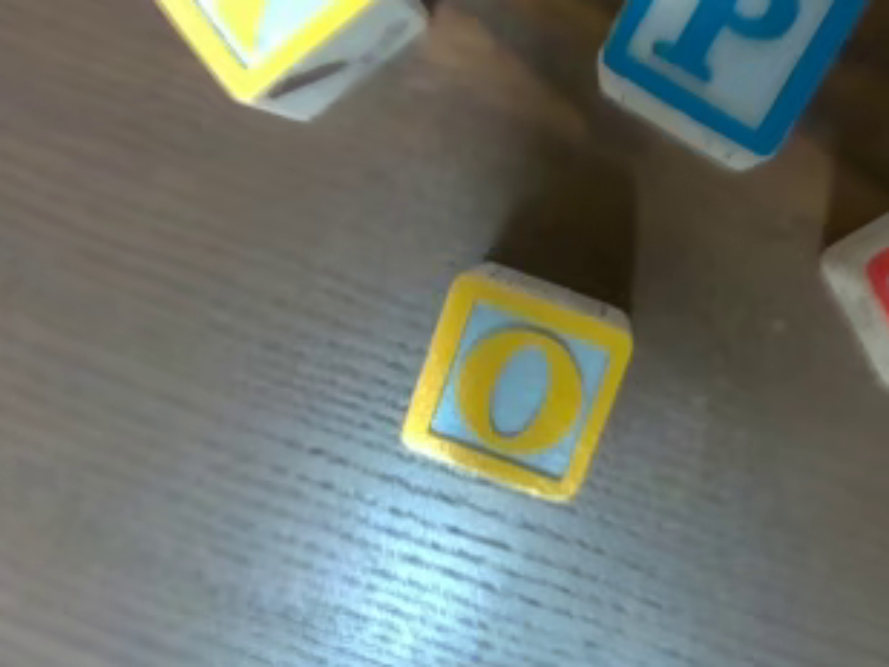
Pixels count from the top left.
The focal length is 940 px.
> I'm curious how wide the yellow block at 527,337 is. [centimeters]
3.0 cm
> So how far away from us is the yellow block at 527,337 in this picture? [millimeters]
146 mm
